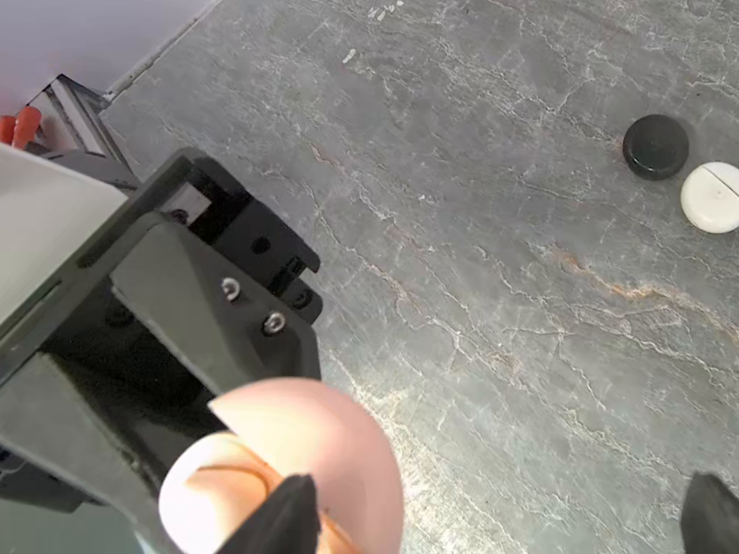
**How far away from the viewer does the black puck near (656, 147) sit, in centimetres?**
36 cm

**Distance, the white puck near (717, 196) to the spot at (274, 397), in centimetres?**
35 cm

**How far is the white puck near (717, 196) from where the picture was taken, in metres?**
0.33 m

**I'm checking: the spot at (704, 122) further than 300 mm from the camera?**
Yep

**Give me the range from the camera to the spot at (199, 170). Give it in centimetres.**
18 cm

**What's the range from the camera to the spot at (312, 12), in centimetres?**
54 cm

